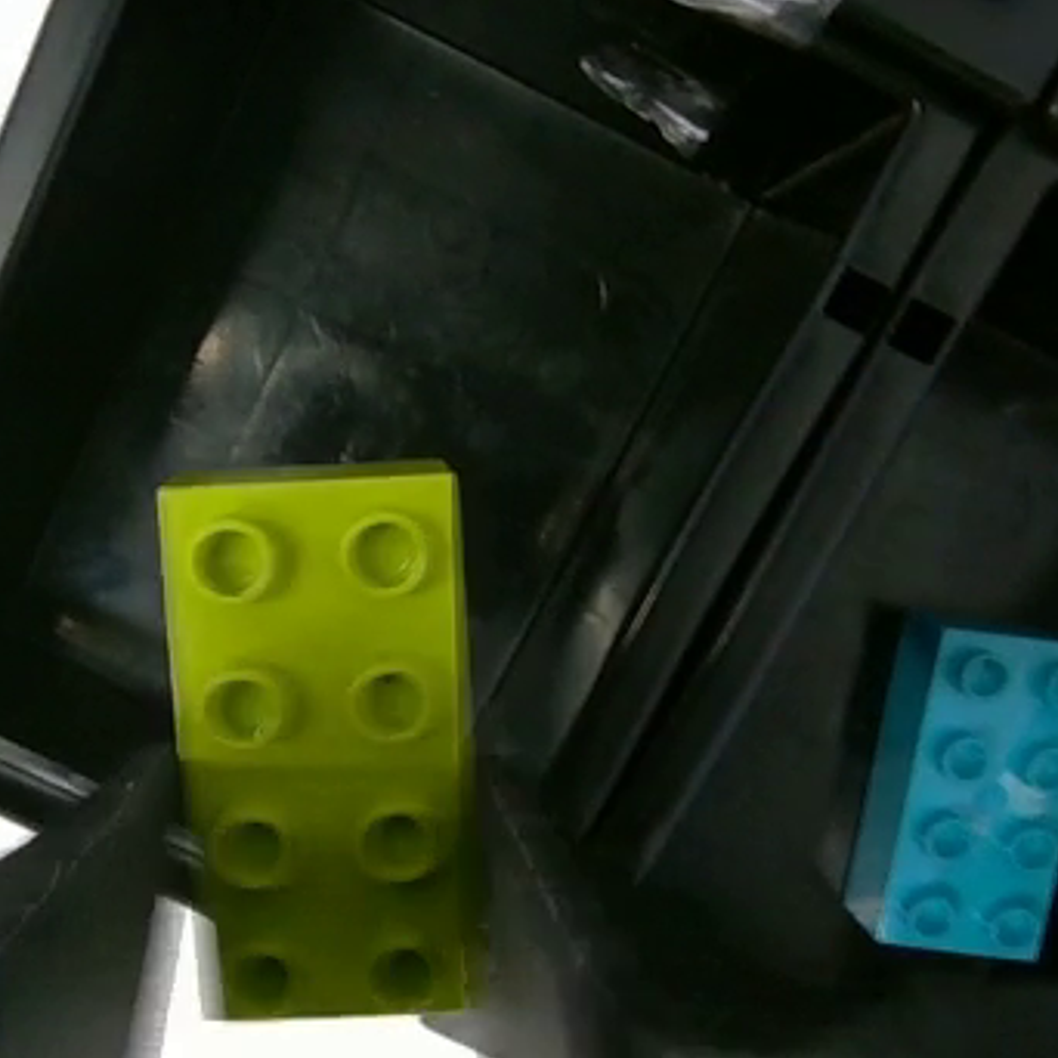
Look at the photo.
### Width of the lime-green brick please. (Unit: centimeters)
3.3 centimeters.

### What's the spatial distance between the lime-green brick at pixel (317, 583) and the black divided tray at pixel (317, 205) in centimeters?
12.6 centimeters.

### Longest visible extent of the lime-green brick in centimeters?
6.6 centimeters.

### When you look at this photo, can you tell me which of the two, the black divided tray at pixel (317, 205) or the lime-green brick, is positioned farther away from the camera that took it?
The black divided tray.

